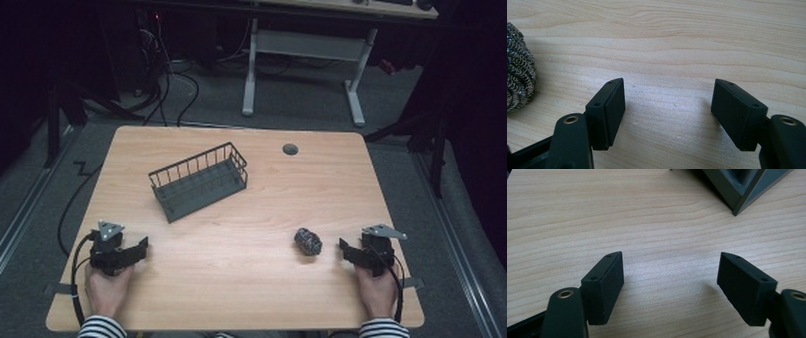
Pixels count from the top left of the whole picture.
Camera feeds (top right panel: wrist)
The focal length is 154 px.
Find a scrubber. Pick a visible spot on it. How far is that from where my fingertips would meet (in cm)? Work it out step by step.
Where the fingertips would meet: pixel (668, 93), depth ≈ 11.2 cm
Scrubber: pixel (517, 81), depth ≈ 9.4 cm
Forward = object depth − fingertip depth = 9.4 − 11.2 = -1.8 cm
Right of the fingertips ≈ -9.4 cm
Down from the fingertips ≈ -0.8 cm
Distance = √(forward² + right² + down²) = √((-1.8)² + (-9.4)² + (-0.8)²) = 9.6 cm
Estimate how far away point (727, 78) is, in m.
0.120
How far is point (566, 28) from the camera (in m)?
0.145
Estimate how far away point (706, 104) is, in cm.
10.9
